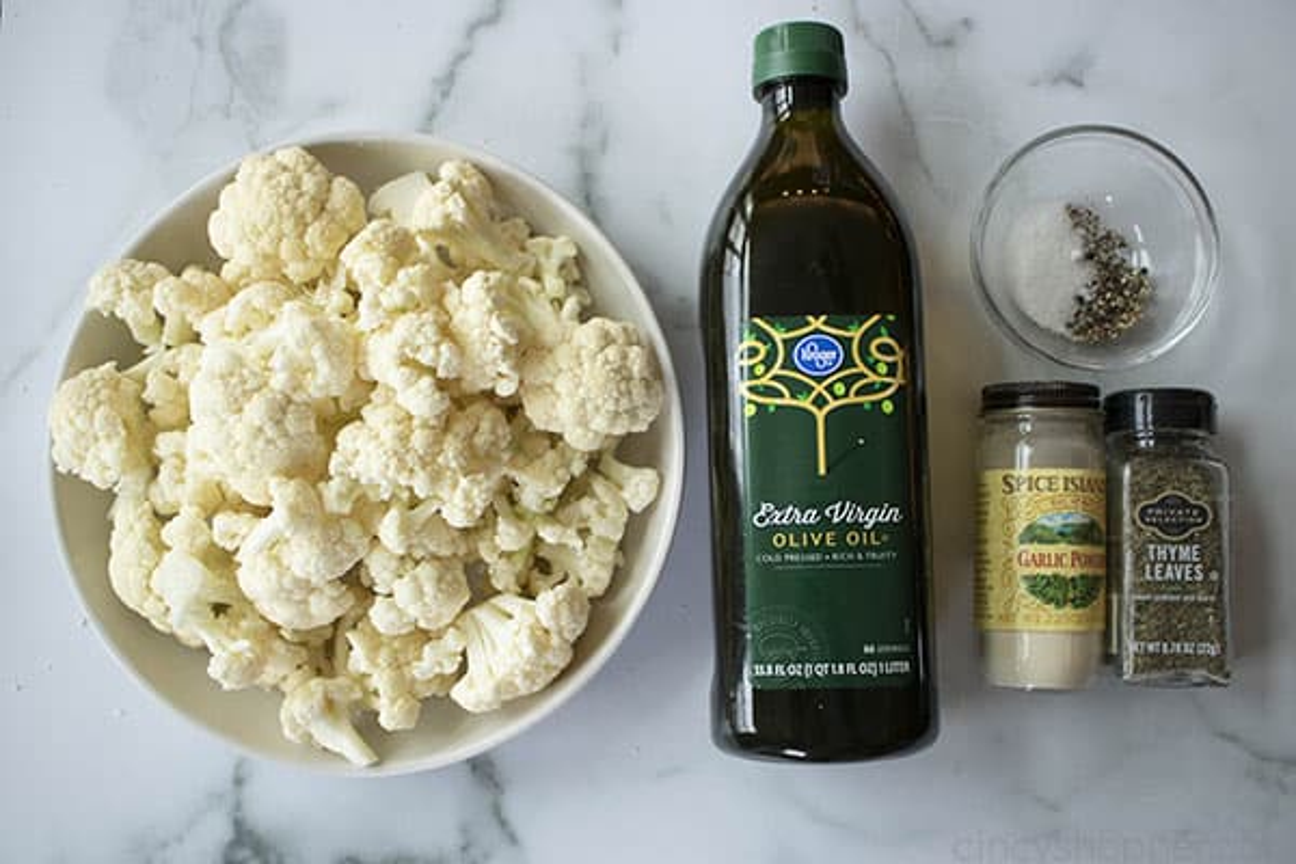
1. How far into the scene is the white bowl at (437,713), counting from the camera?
75.1 cm
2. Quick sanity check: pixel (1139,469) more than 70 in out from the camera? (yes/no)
no
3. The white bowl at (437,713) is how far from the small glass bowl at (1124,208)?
34.6 cm
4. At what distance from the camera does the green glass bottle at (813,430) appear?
71.0 cm
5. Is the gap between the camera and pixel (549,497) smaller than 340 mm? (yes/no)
no
